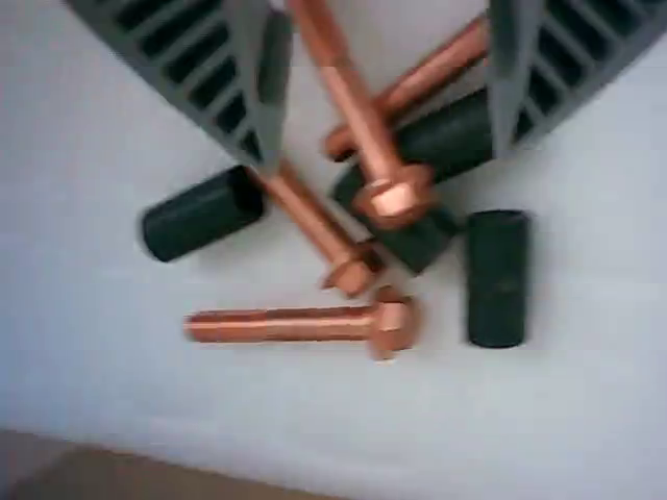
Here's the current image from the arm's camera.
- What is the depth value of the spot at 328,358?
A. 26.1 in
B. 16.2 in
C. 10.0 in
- C.
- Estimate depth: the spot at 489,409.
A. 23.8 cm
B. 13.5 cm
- A.
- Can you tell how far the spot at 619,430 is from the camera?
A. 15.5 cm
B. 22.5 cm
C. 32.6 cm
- B.
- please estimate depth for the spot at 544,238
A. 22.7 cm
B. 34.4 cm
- A.
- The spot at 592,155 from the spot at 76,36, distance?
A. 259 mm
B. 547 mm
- A.
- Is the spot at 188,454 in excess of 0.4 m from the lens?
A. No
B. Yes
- A.
